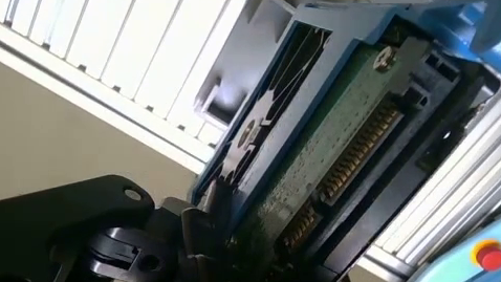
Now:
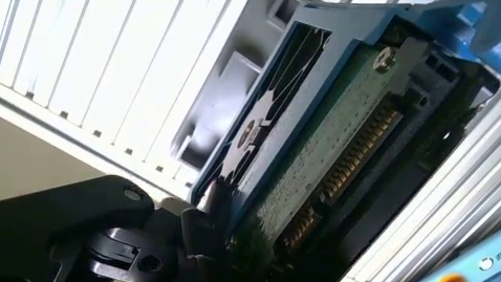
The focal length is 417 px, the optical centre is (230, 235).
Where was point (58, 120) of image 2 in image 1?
[75, 73]
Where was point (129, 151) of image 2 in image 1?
[150, 108]
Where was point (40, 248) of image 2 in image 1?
on the gripper
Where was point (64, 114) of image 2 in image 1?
[82, 67]
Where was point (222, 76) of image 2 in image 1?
[252, 22]
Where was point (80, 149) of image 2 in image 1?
[98, 105]
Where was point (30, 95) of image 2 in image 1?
[47, 46]
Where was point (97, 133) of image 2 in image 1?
[117, 88]
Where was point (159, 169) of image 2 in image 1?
[181, 128]
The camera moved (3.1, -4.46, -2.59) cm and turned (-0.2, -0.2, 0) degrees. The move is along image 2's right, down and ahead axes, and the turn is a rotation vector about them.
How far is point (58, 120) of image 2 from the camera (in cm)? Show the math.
Match in image 1: (75, 73)
Lens distortion: small
With the camera's turn undone = (75, 73) rotated by (0.2, 0.2, 0) degrees = (76, 72)
Disparity in y = 72 - 120 = -48 px
Pixels from centre = 72 - 235 = -163 px
Depth = (focal length × move down - pixels from centre × move ahead) / disparity = (417 × (-4.46) - (-163) × (-2.59)) / (-48) = (-1859.82 - 422.17) / (-48) = -2281.99 / (-48) = 47.5 cm
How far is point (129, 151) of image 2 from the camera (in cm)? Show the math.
Match in image 1: (150, 108)
Lens distortion: small
With the camera's turn undone = (150, 108) rotated by (0.2, 0.2, 0) degrees = (151, 106)
Disparity in y = 106 - 151 = -45 px
Pixels from centre = 106 - 235 = -129 px
Depth = (focal length × move down - pixels from centre × move ahead) / disparity = (417 × (-4.46) - (-129) × (-2.59)) / (-45) = (-1859.82 - 334.11) / (-45) = -2193.93 / (-45) = 48.8 cm
